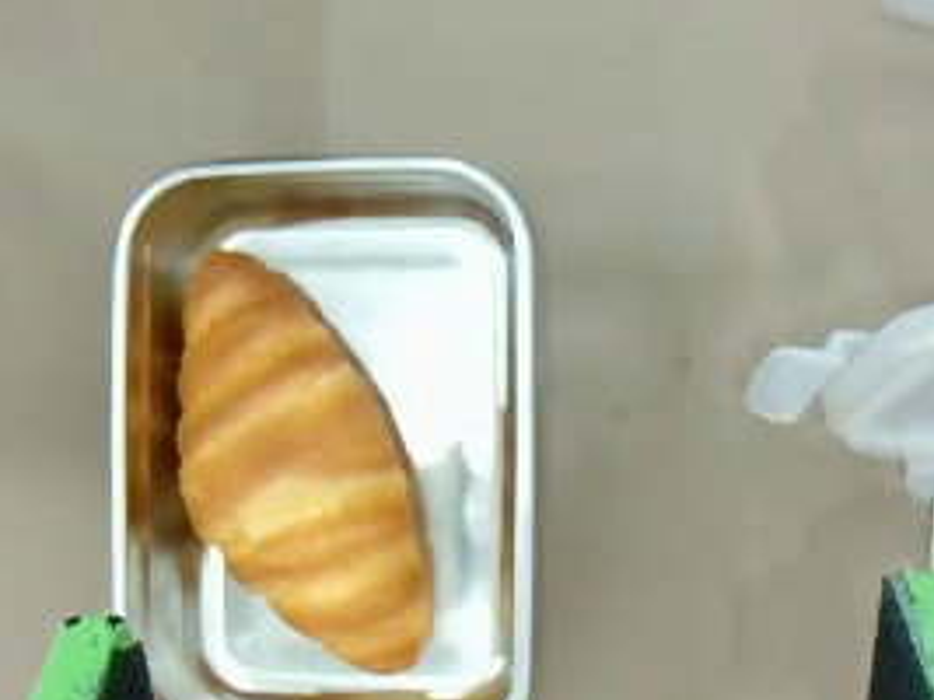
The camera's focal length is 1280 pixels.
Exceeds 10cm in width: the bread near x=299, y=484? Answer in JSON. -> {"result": false}
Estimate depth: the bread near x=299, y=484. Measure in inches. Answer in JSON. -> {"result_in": 15}
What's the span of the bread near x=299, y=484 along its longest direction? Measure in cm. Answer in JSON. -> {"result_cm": 14}
